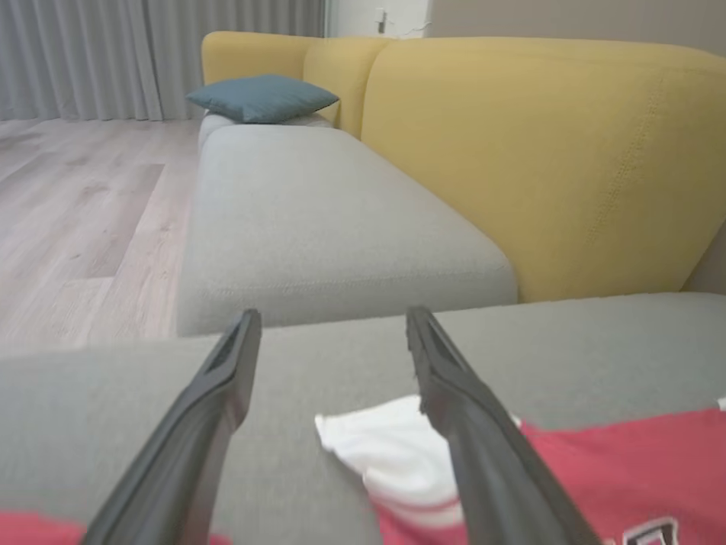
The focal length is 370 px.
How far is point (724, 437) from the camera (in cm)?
28.0
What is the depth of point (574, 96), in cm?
56.5
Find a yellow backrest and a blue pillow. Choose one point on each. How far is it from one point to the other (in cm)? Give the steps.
Yellow backrest: pixel (560, 149), depth ≈ 58.7 cm
Blue pillow: pixel (261, 97), depth ≈ 145.0 cm
Gap in the image plane ≈ 82.7 cm
Depth gap = 145.0 - 58.7 = 86.3 cm
Straight-line distance = √(gap in the image plane² + depth gap²) = √(82.7² + 86.3²) = 119.5 cm
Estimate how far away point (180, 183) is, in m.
1.833
